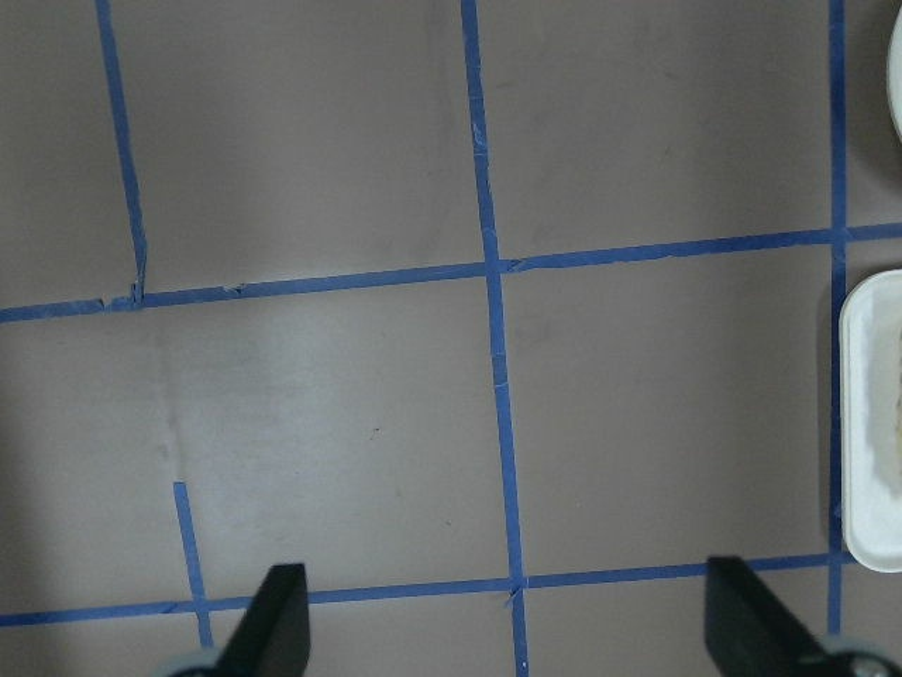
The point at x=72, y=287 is 0.0 inches above the tabletop.
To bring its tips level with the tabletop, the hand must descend 12.3 inches.
